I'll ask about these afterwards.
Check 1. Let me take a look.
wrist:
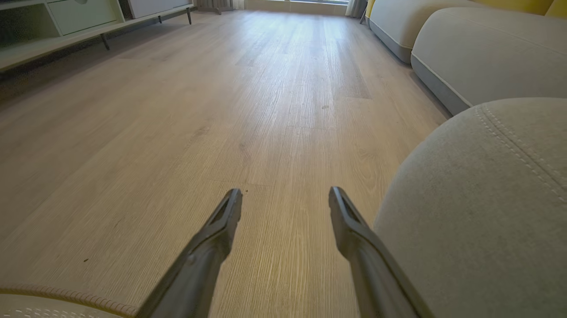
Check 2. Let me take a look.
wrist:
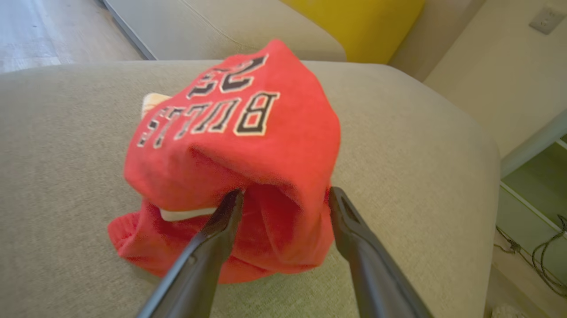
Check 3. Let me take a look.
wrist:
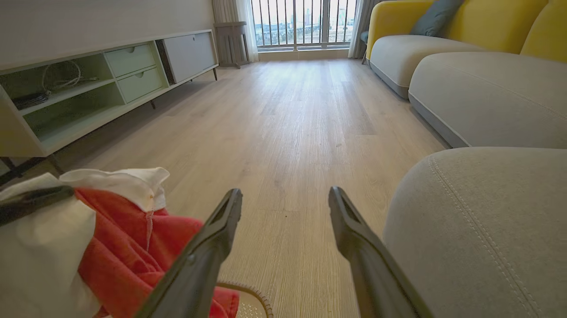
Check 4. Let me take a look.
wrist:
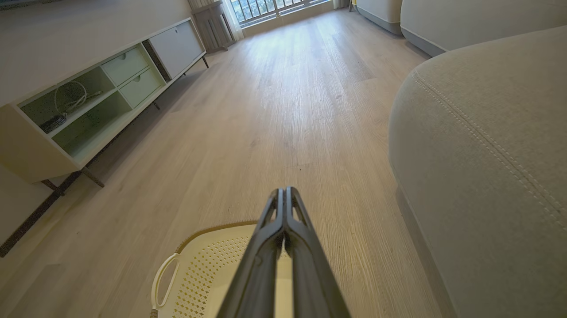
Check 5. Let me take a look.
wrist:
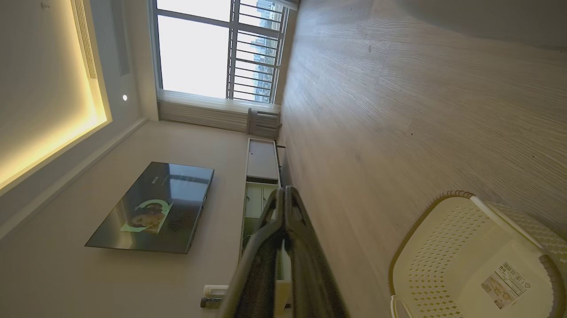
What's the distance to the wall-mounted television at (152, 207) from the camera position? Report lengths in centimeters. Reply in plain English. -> It's 200.4 cm away.
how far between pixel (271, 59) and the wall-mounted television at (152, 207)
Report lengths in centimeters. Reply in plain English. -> Looks like 290.5 cm.
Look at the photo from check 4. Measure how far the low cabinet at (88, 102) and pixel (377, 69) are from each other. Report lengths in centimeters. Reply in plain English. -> About 164.2 cm.
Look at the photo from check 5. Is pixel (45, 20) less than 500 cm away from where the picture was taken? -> Yes.
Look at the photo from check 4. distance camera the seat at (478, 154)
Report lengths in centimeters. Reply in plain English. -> It's about 23.4 cm away.
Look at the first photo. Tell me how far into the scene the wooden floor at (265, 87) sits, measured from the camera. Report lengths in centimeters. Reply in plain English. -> Somewhere near 104.2 cm.
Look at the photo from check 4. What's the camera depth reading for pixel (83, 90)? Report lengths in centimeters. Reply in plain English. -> 124.9 cm.
